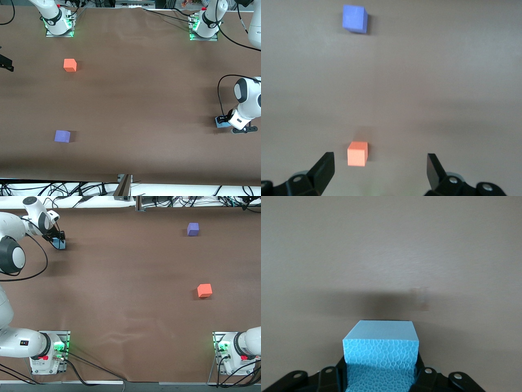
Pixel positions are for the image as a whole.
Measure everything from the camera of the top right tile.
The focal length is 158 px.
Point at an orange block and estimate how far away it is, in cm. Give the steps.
Location: (358, 154)
Endpoints: (357, 141), (357, 165)
Apparent size = 165 - 141 = 24 px
Physical size: about 8.7 cm
Depth = focal length * physical size / apparent size = 158 * 8.7 / 24 = 57.3 cm
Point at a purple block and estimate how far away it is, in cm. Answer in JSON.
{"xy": [355, 18], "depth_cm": 45.4}
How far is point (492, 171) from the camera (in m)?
0.621
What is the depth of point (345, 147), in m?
0.611
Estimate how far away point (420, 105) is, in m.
0.568
